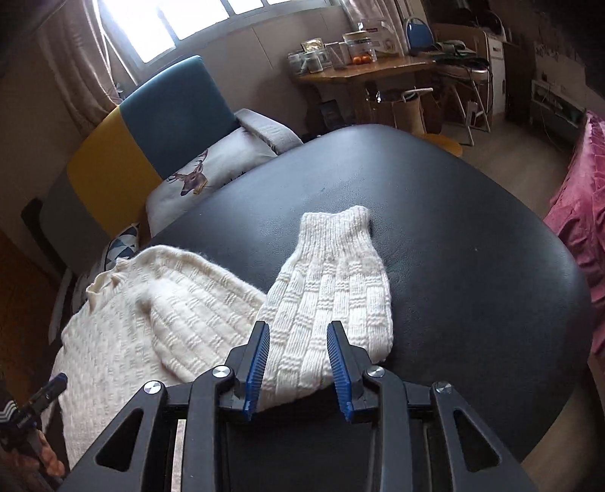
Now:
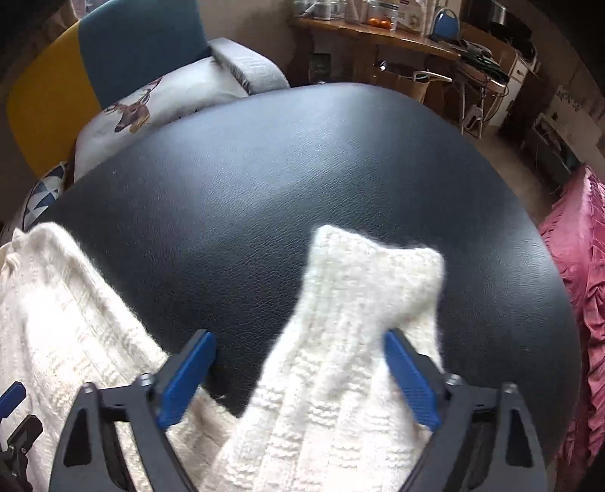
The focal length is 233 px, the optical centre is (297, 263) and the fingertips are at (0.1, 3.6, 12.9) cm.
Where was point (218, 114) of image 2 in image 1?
[258, 172]
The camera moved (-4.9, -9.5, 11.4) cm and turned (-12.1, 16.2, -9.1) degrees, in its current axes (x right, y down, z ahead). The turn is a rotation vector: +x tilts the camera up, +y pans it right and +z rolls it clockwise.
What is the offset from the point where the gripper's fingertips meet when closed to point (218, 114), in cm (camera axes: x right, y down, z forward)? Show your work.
In image 1: (258, 172)
Lens distortion: too large to triangulate
Estimated depth ≈ 19.9 cm
Right of the camera ≈ -8.4 cm
Down from the camera ≈ -15.8 cm
Offset = (right, down, depth) − fingertips = (-8.4, -15.8, 19.9) − (0.1, 3.6, 12.9) = (-8.5, -19.4, 7.0) cm
Is that point where the fingertips would close? no
